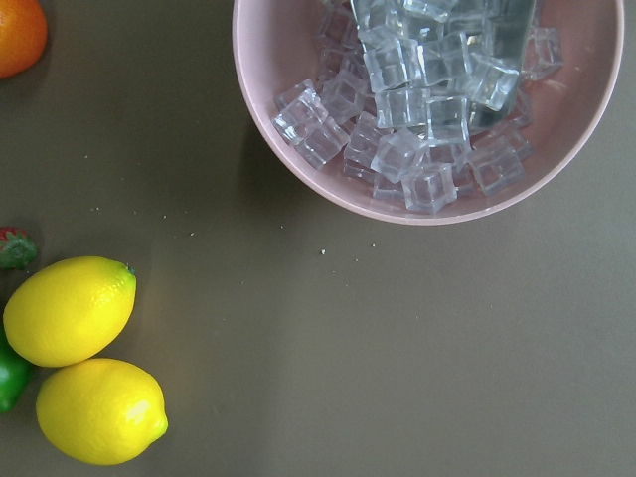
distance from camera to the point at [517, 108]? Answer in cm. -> approx. 28.2 centimetres
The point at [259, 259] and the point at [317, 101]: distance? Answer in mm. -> approx. 128 millimetres
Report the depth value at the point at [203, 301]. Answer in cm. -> approx. 34.6 centimetres
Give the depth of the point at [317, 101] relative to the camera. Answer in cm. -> approx. 27.0 centimetres
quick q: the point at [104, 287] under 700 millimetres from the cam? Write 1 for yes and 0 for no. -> 1
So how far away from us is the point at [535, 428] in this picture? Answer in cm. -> approx. 34.0 centimetres
